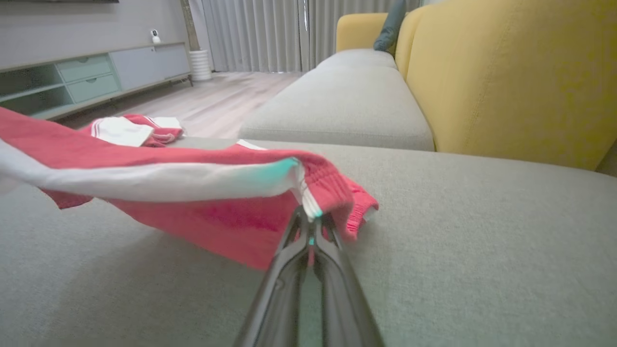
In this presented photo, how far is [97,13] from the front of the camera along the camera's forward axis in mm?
2019

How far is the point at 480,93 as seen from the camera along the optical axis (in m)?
0.467

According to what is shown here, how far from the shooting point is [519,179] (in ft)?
1.094

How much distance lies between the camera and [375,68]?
131.6 cm

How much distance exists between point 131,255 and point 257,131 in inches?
19.32

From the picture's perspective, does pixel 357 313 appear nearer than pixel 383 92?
Yes

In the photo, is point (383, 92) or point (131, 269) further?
point (383, 92)

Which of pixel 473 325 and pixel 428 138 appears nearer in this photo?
pixel 473 325

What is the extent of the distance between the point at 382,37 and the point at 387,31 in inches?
2.49

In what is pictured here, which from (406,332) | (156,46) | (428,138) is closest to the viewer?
(406,332)

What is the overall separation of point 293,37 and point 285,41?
13.4 centimetres

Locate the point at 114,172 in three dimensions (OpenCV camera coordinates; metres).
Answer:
(-0.087, -0.009, 0.105)

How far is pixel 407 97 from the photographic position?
0.848 m

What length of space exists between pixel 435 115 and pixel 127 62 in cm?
263.4

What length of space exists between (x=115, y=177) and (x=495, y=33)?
0.607 meters

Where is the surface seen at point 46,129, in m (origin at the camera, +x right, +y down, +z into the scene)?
(-0.169, -0.041, 0.143)

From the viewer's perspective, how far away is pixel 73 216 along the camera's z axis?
0.980ft

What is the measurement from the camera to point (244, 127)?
692 mm

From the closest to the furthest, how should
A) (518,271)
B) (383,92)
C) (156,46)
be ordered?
(518,271)
(383,92)
(156,46)

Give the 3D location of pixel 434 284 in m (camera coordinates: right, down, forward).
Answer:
(0.106, 0.078, 0.200)

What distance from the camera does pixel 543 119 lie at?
0.437 m

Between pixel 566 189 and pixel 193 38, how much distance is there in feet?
12.766

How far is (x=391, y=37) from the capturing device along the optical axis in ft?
6.579
